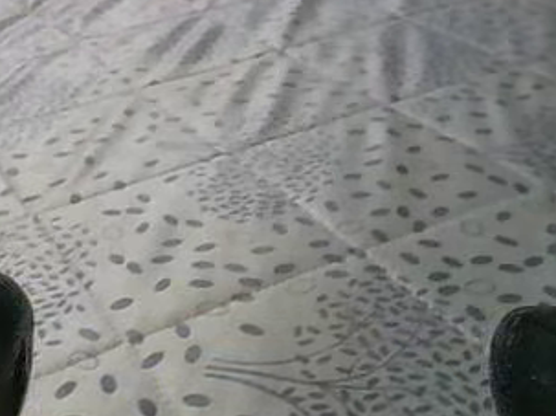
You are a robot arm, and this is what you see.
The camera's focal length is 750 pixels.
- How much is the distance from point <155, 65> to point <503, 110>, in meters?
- Around 0.208 m.
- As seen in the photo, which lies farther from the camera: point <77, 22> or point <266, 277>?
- Point <77, 22>.
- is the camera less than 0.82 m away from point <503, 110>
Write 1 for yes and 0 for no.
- 1
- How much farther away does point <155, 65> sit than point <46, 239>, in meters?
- Roughly 0.159 m.
